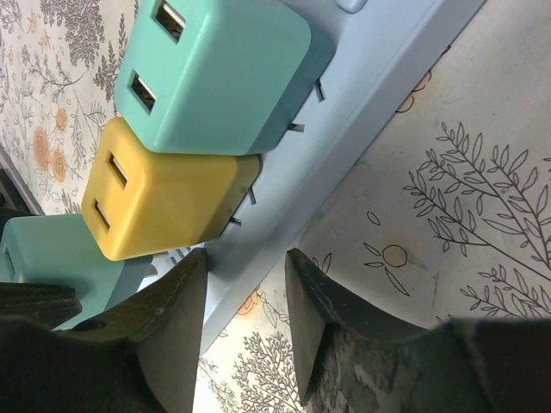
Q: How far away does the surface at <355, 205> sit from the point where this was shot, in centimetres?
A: About 13.7cm.
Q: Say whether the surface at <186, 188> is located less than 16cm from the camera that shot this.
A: Yes.
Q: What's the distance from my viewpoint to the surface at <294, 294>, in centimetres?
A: About 11.8cm.
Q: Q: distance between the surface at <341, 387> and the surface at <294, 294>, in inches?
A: About 2.2in.
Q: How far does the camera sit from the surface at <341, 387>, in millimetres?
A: About 63mm.
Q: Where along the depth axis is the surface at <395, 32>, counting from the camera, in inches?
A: About 3.7in.
